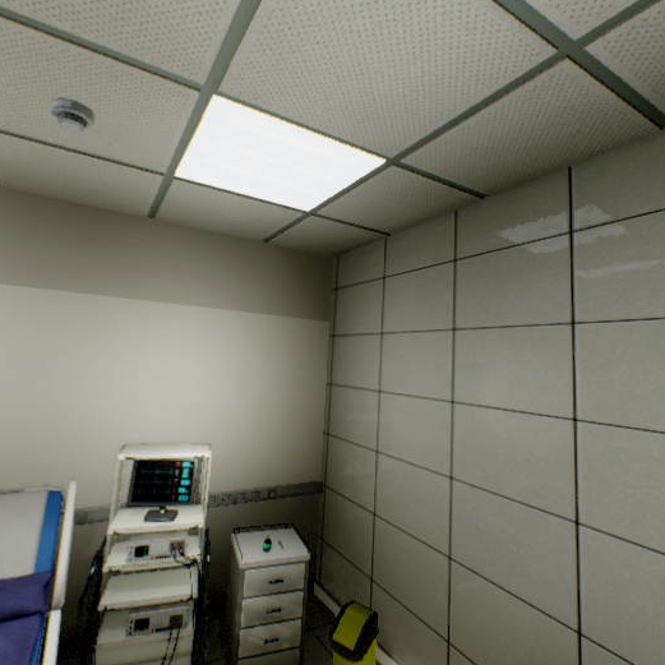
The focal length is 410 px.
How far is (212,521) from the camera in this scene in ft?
11.9

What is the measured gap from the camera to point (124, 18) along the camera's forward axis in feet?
4.45

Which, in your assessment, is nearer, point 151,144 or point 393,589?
point 151,144

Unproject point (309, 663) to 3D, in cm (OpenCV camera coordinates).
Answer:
(-16, 239, 313)

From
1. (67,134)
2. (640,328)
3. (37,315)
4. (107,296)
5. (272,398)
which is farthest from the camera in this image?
(272,398)

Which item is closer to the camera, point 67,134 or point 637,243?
point 637,243

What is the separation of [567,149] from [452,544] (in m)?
2.41

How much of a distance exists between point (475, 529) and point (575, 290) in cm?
152

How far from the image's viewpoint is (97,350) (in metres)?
3.23

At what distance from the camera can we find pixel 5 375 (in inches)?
116

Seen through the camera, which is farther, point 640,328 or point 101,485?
point 101,485

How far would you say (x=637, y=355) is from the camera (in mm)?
1821

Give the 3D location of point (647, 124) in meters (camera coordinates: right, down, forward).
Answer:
(1.41, -0.93, 1.73)

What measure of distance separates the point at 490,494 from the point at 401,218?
197 cm

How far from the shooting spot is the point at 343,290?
409 centimetres

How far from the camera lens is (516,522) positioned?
2292mm

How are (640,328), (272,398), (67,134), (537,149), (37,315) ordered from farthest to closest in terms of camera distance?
1. (272,398)
2. (37,315)
3. (67,134)
4. (537,149)
5. (640,328)

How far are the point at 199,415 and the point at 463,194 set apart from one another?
2.76 metres

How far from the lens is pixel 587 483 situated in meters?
1.98

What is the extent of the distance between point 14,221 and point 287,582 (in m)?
3.25

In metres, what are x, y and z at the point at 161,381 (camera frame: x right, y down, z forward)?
(-1.41, 0.39, 3.46)

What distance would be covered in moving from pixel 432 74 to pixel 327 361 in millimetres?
3058

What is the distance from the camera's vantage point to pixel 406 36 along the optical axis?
1.34 metres
